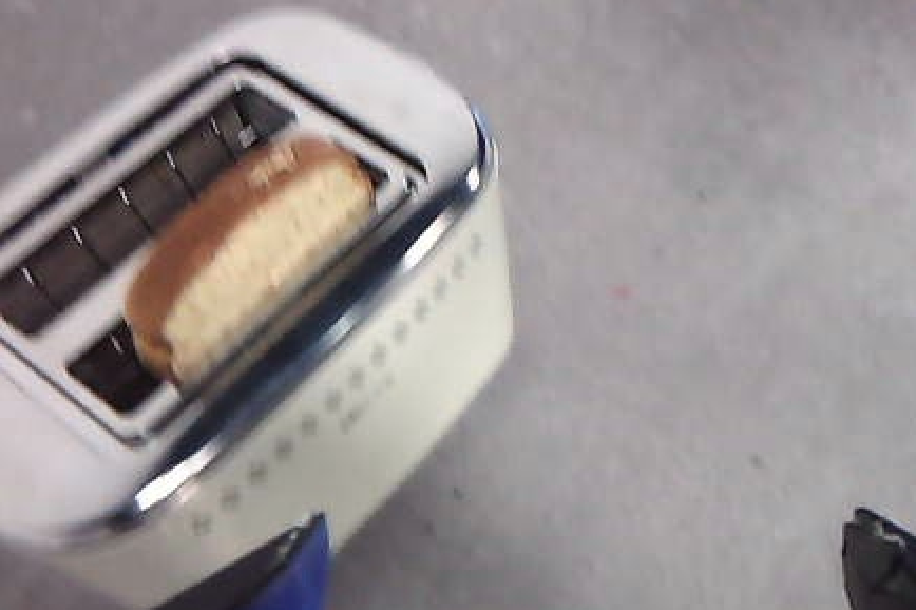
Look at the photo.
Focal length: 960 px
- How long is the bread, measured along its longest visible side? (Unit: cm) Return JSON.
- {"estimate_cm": 10.1}
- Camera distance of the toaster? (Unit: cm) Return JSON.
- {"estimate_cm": 41.4}
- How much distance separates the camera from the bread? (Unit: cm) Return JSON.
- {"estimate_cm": 33.0}
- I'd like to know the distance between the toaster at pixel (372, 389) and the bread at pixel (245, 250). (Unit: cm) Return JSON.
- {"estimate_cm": 10.1}
